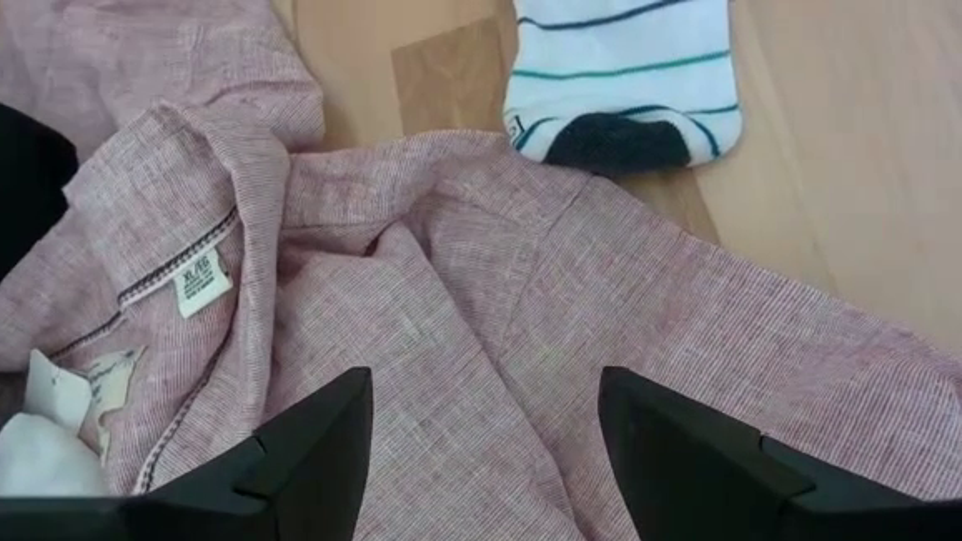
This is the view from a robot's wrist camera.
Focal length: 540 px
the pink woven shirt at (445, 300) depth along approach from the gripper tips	7 centimetres
